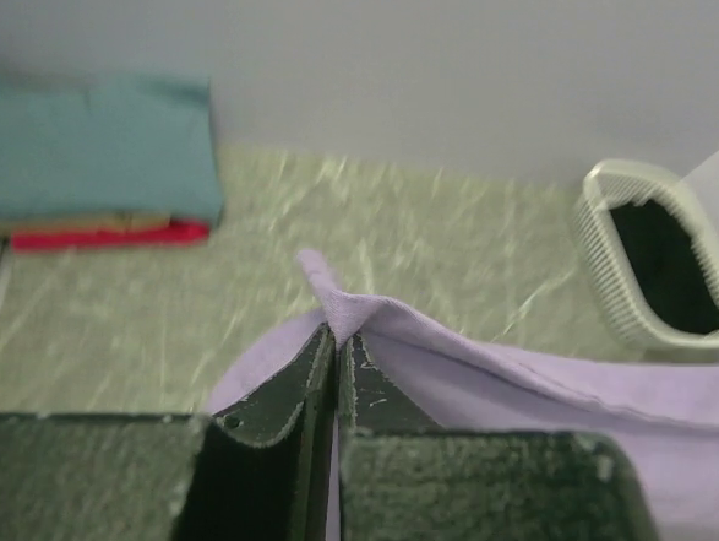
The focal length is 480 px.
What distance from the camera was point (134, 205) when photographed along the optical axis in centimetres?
60.6

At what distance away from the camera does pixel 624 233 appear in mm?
894

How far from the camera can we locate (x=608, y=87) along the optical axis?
75.8 cm

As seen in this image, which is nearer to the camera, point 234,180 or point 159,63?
point 159,63

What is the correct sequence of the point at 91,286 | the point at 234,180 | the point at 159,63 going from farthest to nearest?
the point at 234,180, the point at 159,63, the point at 91,286

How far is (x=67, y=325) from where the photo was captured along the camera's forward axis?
57.9 cm

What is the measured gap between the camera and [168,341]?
60.3 centimetres

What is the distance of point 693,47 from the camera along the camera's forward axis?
70.5 cm

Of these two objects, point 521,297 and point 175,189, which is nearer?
point 175,189

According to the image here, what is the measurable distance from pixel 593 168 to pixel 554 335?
0.336 metres

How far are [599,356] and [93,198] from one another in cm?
78.3

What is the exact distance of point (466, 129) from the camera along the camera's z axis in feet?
2.657

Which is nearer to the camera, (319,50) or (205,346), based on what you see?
(205,346)

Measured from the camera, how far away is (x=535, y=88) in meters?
0.749

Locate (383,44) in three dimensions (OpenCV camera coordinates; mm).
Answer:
(34, -313, 667)

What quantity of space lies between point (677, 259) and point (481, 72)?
0.518 meters

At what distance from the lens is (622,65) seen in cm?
72.4

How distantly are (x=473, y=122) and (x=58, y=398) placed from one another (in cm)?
71.0

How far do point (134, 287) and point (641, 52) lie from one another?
795 mm

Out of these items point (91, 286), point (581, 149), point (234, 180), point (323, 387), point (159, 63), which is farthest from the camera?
point (581, 149)

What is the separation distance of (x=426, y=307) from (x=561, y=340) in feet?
0.772

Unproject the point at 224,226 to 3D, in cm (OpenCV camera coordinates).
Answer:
(-19.9, -6.5, 70.9)

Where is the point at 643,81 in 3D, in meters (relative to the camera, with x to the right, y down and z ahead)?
(0.448, -0.297, 0.751)
